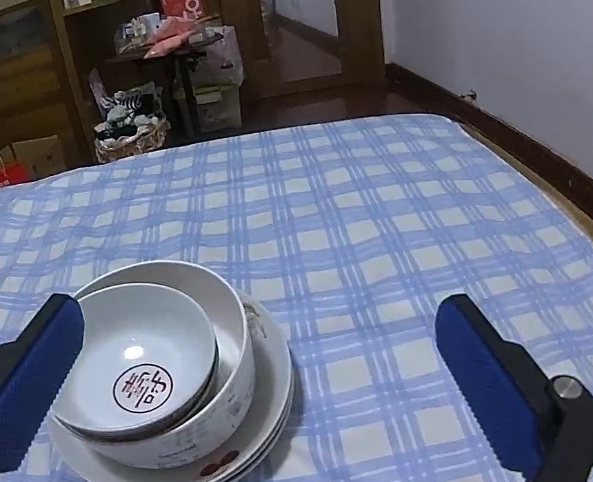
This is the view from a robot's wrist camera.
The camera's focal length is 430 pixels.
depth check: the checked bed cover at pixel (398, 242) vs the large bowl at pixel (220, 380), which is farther The checked bed cover.
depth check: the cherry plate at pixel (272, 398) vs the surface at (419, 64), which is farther The surface at (419, 64).
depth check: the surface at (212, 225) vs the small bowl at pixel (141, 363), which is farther The surface at (212, 225).
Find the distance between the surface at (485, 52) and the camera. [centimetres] 143.7 cm.
